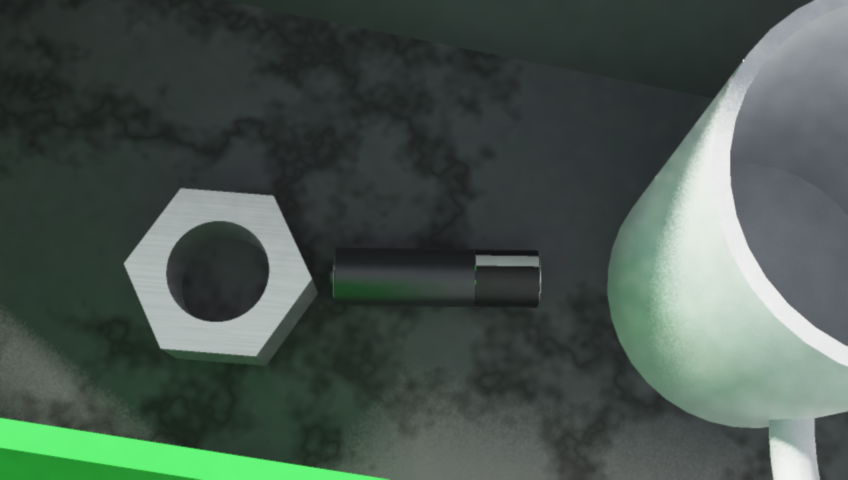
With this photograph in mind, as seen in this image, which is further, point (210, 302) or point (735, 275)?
point (210, 302)

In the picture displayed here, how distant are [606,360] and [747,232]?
48 mm

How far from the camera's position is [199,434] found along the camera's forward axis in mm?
300

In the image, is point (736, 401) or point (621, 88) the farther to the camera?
point (621, 88)

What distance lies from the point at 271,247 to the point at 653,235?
0.09 m

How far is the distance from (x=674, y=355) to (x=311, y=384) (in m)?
0.09

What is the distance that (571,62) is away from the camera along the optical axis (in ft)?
1.03

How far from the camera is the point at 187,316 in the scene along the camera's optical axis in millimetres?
285

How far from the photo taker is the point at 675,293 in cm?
24.0

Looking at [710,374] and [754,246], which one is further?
[754,246]

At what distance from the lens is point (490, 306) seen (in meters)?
0.30

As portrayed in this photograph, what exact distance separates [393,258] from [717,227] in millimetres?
109

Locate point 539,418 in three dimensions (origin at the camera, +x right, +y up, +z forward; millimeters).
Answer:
(28, -44, 301)

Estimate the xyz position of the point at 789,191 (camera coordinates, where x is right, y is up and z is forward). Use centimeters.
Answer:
(9.3, 1.2, 31.0)

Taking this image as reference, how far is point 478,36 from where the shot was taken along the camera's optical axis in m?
0.31

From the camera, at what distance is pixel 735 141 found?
0.29m

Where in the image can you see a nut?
(184, 241)

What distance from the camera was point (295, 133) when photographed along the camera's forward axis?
1.037 feet
